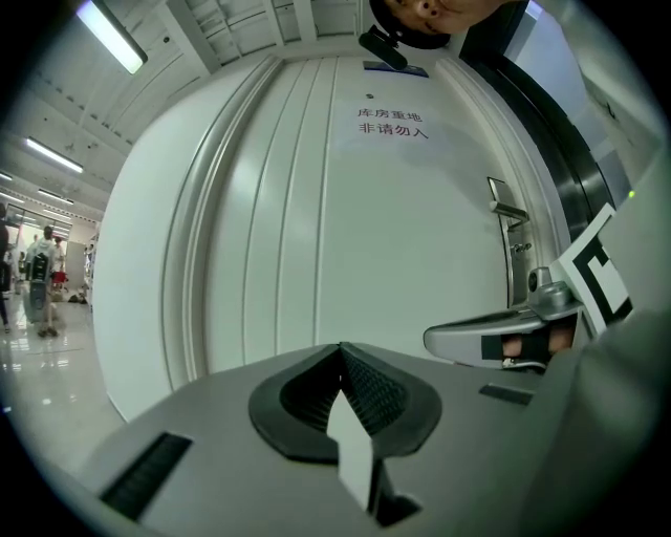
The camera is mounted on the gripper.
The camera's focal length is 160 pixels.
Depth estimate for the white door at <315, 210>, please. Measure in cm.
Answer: 31.1 centimeters
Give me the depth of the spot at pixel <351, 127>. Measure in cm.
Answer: 33.3 centimeters
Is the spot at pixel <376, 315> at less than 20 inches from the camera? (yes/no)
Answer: yes
